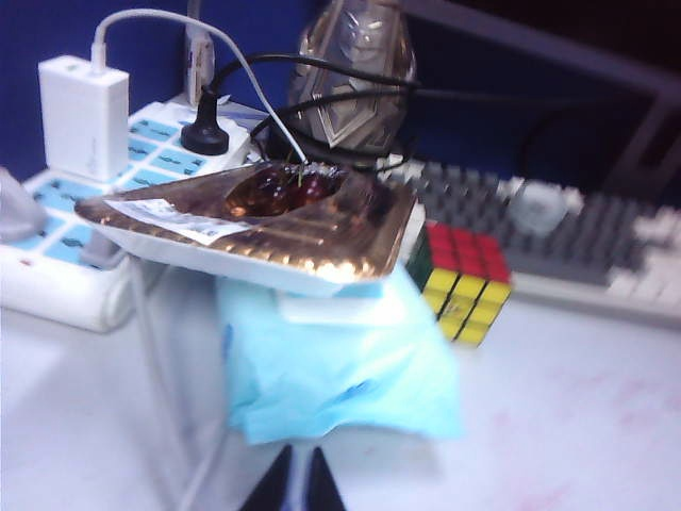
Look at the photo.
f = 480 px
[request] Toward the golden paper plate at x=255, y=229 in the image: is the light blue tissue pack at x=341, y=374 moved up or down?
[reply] Up
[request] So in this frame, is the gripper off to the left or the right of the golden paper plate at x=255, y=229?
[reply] Right
